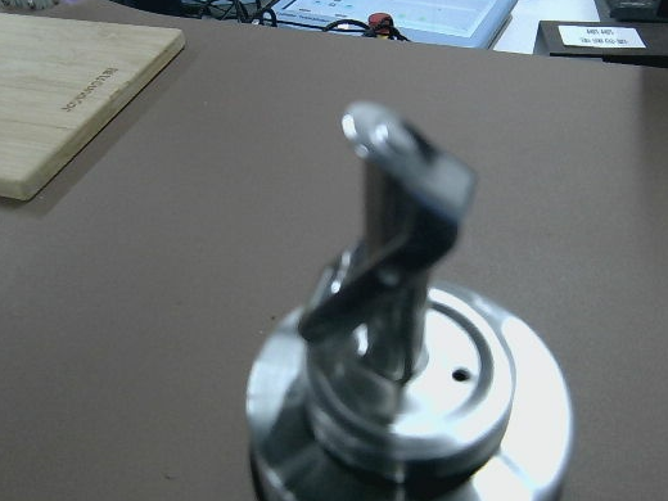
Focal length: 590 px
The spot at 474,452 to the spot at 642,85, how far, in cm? 42.3 cm.
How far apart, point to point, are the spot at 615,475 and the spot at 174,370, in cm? 20.5 cm.
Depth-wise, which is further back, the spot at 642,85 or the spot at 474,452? The spot at 642,85.
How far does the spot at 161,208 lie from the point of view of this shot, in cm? 38.7 cm.
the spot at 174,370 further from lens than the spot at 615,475 Yes.
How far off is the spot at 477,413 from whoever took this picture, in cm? 17.1 cm.
